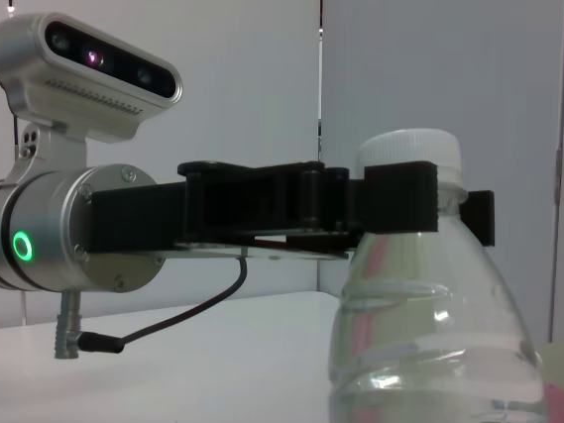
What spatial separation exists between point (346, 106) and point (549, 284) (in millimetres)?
366

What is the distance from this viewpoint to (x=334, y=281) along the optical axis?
2.799 feet

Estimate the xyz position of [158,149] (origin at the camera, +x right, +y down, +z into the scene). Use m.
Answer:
(-0.159, -0.080, 0.769)

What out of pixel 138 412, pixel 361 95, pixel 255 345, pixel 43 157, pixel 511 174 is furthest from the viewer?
pixel 361 95

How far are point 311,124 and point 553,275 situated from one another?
41.7cm

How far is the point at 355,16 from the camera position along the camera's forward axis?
0.767 metres

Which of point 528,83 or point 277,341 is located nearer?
point 528,83

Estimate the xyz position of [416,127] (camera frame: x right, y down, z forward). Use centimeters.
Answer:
(15.0, -9.4, 67.2)

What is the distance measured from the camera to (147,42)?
0.746 meters

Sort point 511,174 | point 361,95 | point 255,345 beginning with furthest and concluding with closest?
1. point 361,95
2. point 255,345
3. point 511,174

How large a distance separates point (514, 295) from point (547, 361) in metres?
0.103

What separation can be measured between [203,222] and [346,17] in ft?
2.178

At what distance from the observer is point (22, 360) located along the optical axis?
59.9cm

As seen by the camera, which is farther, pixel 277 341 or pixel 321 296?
pixel 321 296

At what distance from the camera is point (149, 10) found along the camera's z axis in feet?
2.434

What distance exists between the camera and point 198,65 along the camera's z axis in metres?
0.775

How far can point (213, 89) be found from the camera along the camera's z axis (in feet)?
2.584

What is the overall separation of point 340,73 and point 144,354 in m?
0.440

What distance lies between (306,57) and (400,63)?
0.595 ft

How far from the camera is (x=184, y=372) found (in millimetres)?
565

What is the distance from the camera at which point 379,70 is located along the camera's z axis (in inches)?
28.73

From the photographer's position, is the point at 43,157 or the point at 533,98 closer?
the point at 43,157

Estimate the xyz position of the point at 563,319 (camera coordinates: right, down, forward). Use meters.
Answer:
(0.243, 0.093, 0.525)
